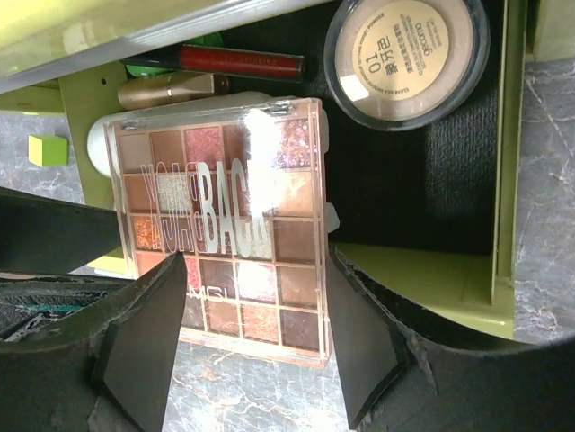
The distance from the camera to the surface at (311,82) is 21.3 centimetres.
The distance from the camera to the surface at (467,243) is 19.4 centimetres.
Of the surface at (486,121) and the surface at (176,335), the one with the larger depth is the surface at (486,121).
By my estimate, the surface at (384,71) is 15.9 centimetres from the camera.
From the lens, the surface at (469,33) is about 14.6 centimetres away.
Seen from the camera, the surface at (429,209) lies at a depth of 20.3 centimetres.
